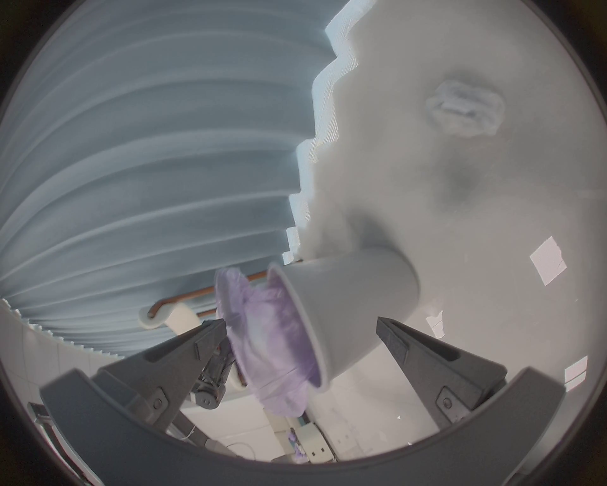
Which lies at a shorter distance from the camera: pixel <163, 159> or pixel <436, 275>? Pixel <436, 275>
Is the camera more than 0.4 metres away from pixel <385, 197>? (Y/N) N
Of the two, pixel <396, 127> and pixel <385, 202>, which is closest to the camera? Pixel <396, 127>
